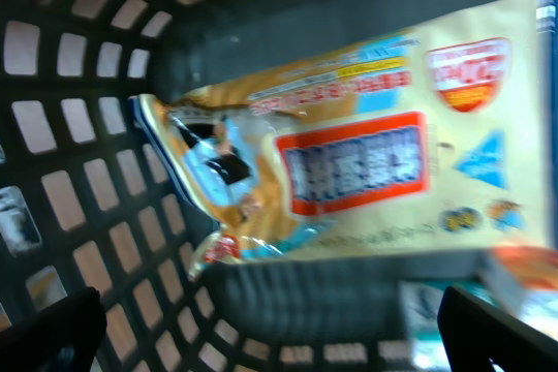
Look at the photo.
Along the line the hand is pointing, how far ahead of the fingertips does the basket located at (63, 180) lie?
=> Moving straight along its axis, the tool tip reaches the level of the basket located at (63, 180) after 69 millimeters.
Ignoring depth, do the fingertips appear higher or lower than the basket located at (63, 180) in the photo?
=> In the photo, the fingertips appear lower than the basket located at (63, 180).
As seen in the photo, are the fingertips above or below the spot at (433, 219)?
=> The fingertips appear below the spot at (433, 219) in the photo.
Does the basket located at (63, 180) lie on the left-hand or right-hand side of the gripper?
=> Relative to my fingers, the basket located at (63, 180) is on my left.
